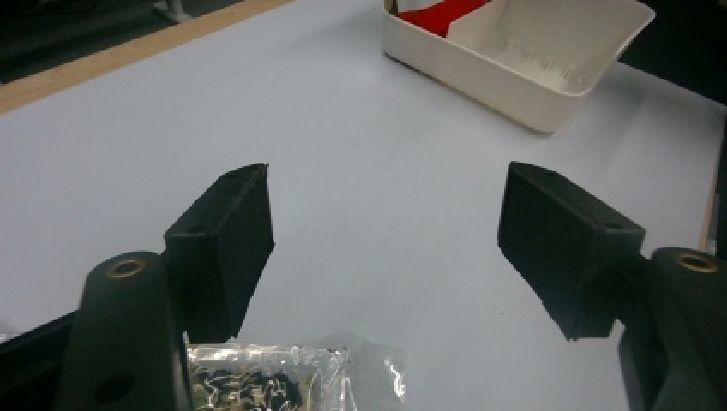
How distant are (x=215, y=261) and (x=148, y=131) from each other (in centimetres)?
29.0

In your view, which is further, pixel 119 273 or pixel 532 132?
pixel 532 132

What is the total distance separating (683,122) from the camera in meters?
0.40

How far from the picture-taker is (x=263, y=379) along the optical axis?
192 millimetres

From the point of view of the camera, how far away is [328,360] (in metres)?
0.20

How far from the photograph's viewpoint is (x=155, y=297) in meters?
0.06

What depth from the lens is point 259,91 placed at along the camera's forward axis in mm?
359

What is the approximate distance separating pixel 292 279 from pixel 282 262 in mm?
15

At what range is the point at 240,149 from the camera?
30.8 centimetres

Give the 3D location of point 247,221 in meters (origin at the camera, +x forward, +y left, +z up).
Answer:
(0.088, 0.027, -0.004)

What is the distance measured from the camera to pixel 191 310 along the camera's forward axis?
77 millimetres

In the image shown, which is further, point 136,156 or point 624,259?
point 136,156

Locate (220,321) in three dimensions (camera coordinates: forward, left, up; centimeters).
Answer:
(7.8, 3.0, -2.4)

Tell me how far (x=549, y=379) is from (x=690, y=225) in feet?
0.67

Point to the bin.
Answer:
(515, 69)

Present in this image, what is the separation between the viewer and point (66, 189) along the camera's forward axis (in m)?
0.26

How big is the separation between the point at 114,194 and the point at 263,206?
22.7 cm

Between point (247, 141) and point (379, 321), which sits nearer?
point (379, 321)
